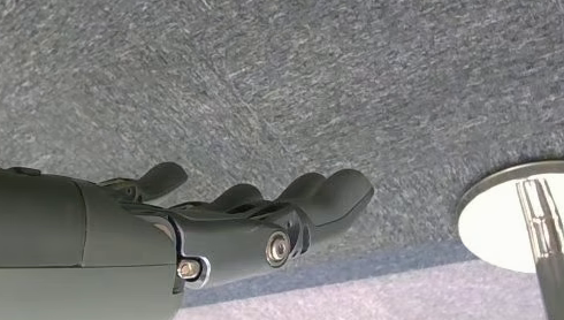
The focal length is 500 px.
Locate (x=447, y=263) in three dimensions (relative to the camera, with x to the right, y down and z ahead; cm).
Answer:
(35.2, 22.0, 112.4)

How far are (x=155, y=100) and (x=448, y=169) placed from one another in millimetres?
533

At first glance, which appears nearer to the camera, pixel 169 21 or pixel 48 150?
pixel 169 21

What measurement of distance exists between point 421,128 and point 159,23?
459 millimetres

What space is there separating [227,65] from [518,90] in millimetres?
443

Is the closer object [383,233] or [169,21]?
[169,21]

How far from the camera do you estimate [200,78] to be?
0.815m

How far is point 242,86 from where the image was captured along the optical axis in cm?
82.0

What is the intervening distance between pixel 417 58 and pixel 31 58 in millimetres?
641

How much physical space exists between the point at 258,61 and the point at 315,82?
3.86 inches

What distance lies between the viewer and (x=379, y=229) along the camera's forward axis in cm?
106.3

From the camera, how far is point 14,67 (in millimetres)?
841

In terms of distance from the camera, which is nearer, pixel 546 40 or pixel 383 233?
pixel 546 40

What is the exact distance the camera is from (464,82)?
2.525 feet

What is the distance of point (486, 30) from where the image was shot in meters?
0.702

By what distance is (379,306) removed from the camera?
129.9 centimetres

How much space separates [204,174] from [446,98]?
18.71 inches

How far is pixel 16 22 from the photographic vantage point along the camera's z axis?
0.764m

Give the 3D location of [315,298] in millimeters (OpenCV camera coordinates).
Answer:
(83, 354, 1308)

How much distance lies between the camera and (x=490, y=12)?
682mm

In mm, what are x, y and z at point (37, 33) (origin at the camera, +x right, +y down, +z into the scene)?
(-409, -210, 780)
